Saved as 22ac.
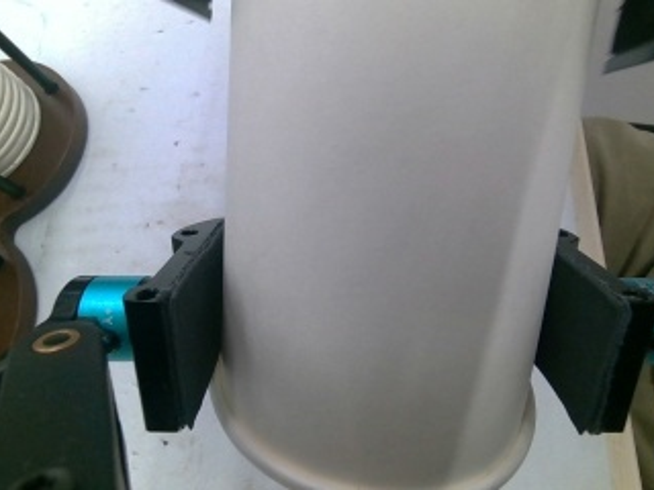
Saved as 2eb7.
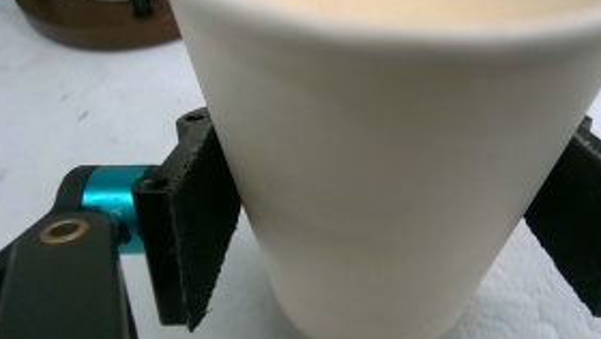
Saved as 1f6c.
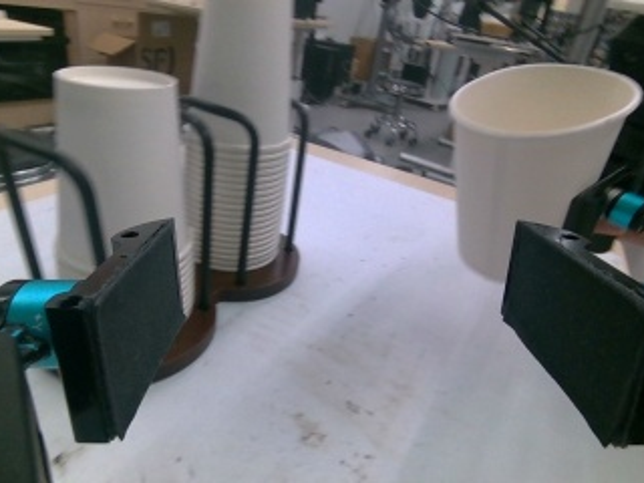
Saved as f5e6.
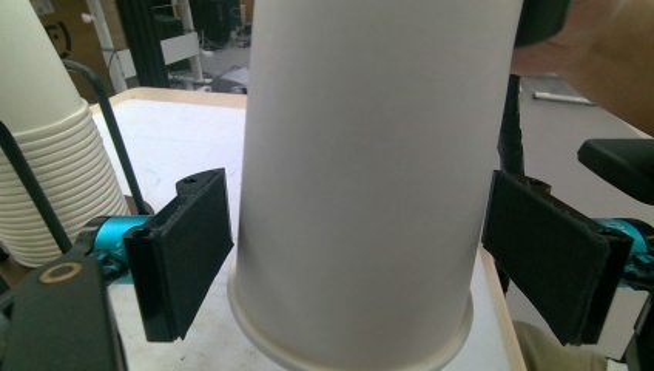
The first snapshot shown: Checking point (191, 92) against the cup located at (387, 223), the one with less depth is the cup located at (387, 223).
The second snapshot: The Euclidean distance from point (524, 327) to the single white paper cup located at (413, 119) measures 9 centimeters.
